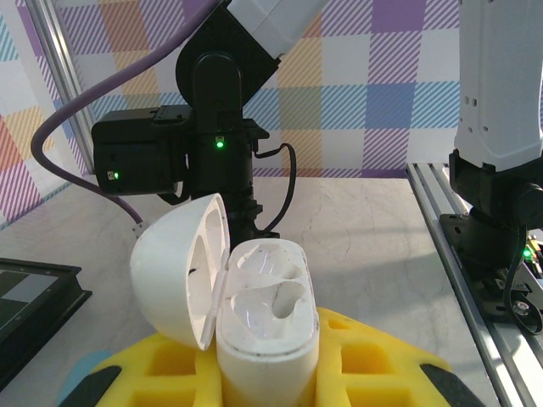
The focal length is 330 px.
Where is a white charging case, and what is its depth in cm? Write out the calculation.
Location: (267, 339)
Opposite edges: (161, 217), (313, 378)
Size in pixels = √((313 − 161)² + (378 − 217)²) = 221 px
Real size ≈ 4.4 cm
Depth = focal length × real size ÷ size in pixels = 330 × 4.4 ÷ 221 = 6.6 cm
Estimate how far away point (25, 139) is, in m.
0.65
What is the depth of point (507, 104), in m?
0.29
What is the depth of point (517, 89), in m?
0.28
